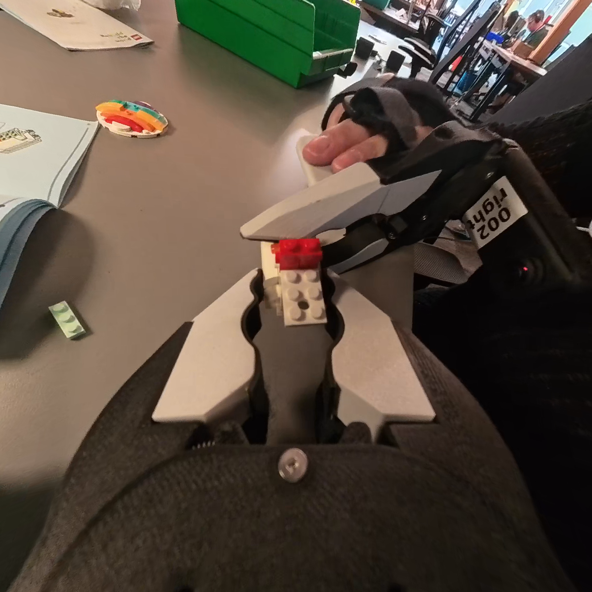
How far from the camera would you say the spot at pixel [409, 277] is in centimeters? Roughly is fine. 25
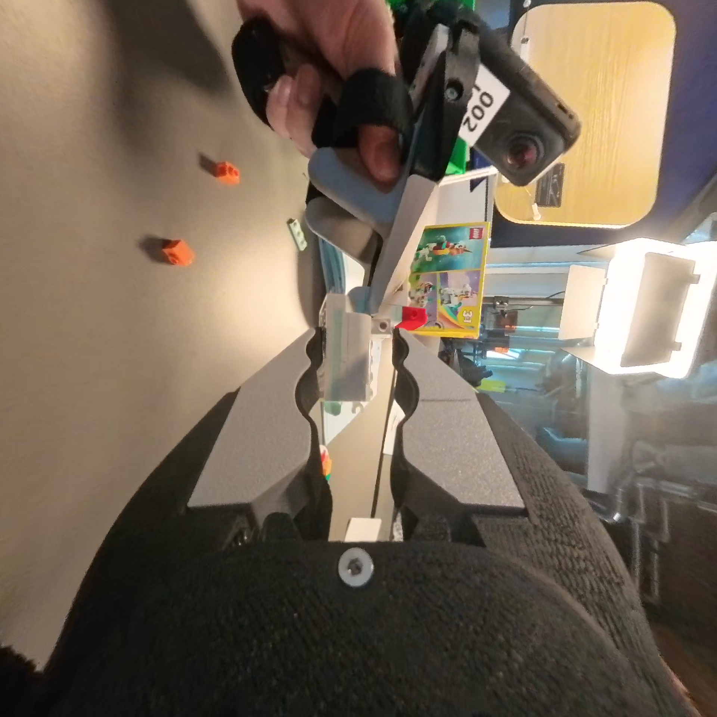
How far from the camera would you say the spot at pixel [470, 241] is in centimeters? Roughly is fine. 50
